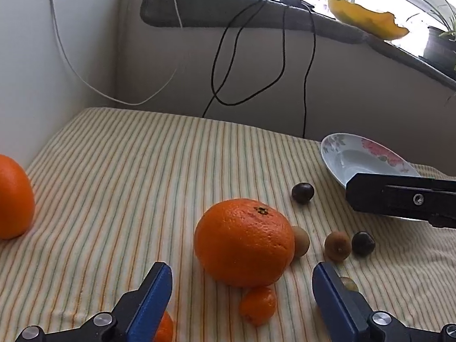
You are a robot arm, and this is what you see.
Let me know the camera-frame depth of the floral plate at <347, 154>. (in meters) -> The floral plate at <347, 154> is at a depth of 0.361 meters.
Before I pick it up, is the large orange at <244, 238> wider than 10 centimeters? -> No
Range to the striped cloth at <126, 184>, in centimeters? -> Looking through the camera, the striped cloth at <126, 184> is about 25.1 centimeters away.
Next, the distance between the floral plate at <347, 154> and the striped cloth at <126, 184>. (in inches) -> Straight-line distance, the floral plate at <347, 154> to the striped cloth at <126, 184>: 11.6 inches.
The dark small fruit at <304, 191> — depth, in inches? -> The dark small fruit at <304, 191> has a depth from the camera of 11.0 inches.
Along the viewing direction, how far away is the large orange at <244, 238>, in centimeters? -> In camera coordinates, the large orange at <244, 238> has a depth of 16.8 centimeters.
